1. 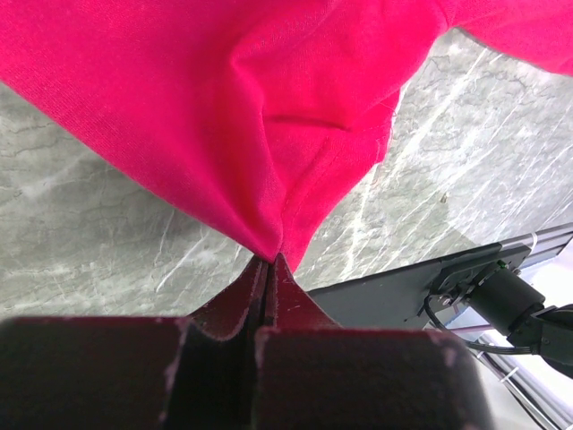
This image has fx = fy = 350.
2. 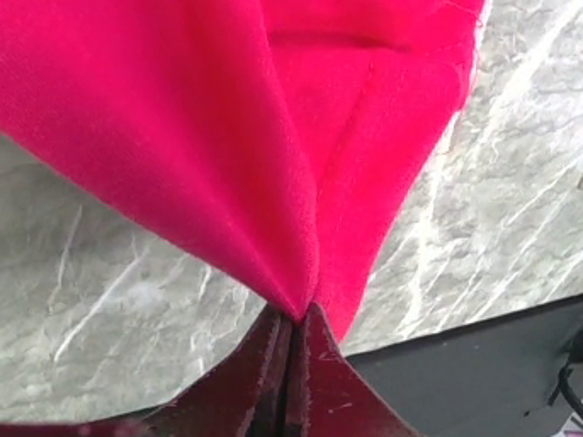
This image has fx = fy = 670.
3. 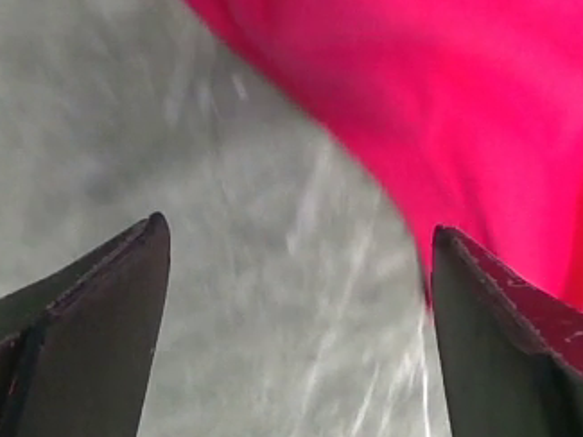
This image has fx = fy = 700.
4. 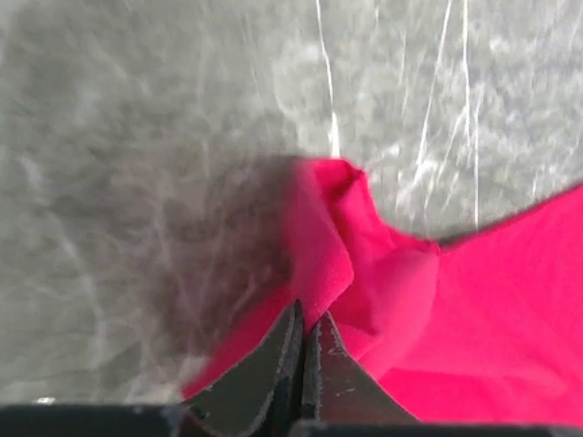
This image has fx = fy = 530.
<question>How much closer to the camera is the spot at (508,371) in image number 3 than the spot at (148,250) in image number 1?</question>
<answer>2.8 inches.</answer>
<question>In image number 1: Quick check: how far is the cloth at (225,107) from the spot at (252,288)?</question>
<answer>2.7 inches.</answer>
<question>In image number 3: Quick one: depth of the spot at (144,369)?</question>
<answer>5.4 inches.</answer>
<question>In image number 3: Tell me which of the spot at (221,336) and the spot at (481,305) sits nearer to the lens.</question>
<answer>The spot at (481,305).</answer>
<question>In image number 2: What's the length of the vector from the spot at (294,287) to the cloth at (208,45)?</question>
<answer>2.1 inches.</answer>
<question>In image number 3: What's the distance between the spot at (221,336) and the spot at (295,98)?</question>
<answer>3.1 inches.</answer>
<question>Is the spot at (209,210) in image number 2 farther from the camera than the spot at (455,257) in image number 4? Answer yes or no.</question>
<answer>No.</answer>
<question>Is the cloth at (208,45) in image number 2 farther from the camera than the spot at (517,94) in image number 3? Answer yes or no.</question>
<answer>No.</answer>
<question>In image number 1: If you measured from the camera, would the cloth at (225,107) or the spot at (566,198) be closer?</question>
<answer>The cloth at (225,107).</answer>
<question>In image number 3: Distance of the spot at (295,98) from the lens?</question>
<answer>8.1 inches.</answer>
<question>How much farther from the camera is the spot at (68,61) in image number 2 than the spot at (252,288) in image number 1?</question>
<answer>0.9 inches.</answer>
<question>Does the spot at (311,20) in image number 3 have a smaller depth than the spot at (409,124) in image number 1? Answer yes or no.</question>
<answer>Yes.</answer>
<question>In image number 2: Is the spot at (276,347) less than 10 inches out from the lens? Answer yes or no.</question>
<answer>Yes.</answer>
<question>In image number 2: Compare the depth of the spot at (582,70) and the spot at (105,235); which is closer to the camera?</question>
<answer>The spot at (105,235).</answer>
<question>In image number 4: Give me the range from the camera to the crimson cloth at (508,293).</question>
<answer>14.2 inches.</answer>
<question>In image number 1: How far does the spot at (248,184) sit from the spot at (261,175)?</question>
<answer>0.3 inches.</answer>
